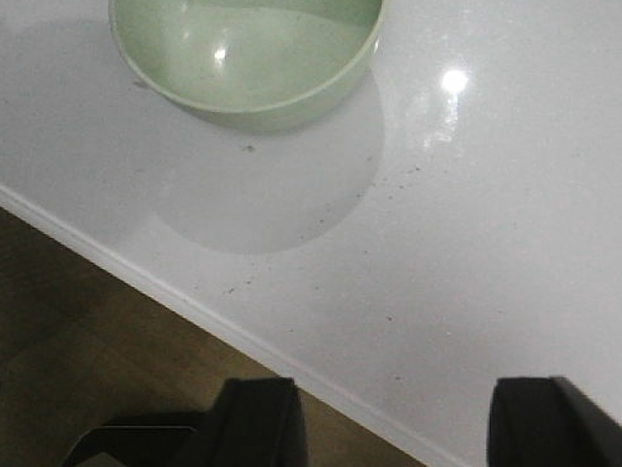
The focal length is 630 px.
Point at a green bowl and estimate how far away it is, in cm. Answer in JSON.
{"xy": [255, 45], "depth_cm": 35.5}
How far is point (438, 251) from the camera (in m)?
0.32
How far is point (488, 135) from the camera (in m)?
0.34
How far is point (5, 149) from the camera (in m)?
0.35
